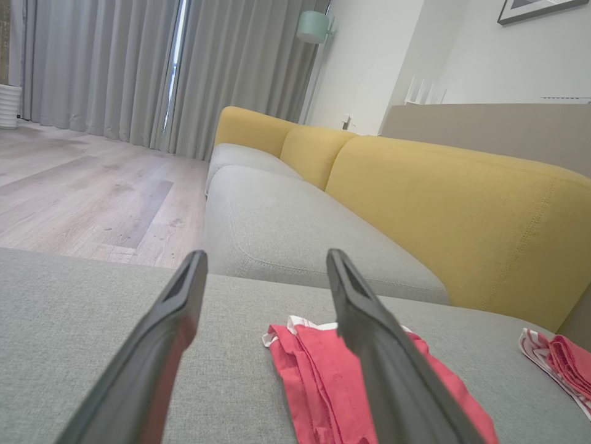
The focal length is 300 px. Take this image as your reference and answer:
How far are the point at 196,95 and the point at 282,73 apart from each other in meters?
0.969

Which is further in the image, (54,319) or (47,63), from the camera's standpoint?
(47,63)

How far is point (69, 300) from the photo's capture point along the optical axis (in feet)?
0.866

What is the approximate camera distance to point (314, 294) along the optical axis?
1.440 ft

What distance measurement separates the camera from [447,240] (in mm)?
859

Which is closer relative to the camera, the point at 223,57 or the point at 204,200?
the point at 204,200

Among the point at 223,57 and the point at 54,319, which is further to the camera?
the point at 223,57

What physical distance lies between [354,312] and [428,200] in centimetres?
96.9

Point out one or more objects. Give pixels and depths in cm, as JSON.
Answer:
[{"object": "yellow backrest", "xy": [455, 210], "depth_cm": 86.0}]

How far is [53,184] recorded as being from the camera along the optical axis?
4.811ft

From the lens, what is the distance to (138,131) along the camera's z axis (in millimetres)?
3153

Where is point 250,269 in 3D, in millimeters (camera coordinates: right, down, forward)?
(-89, 93, 581)

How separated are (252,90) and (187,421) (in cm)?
354.1

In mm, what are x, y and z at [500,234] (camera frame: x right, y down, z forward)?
(469, 28, 733)

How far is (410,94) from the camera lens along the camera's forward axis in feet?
5.977

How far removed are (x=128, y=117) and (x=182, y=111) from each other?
576 mm

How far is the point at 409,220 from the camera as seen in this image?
101.6 cm

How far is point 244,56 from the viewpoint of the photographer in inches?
126.13
